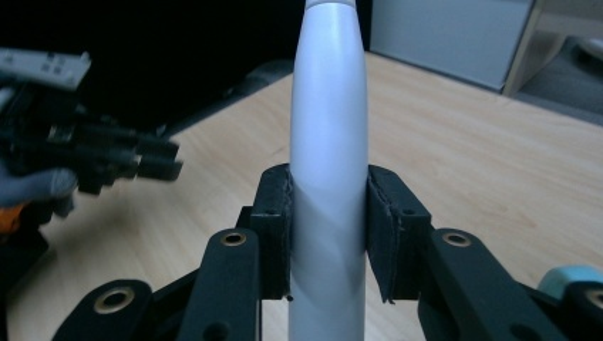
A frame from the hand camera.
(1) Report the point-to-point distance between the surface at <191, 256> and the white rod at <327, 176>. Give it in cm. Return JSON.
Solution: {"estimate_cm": 26.1}
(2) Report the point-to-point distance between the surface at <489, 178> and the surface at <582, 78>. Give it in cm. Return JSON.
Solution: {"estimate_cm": 154.6}
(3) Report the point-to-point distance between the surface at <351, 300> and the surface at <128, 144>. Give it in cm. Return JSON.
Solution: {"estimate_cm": 29.5}
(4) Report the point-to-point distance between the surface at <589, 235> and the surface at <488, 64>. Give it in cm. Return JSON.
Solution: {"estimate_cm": 124.3}
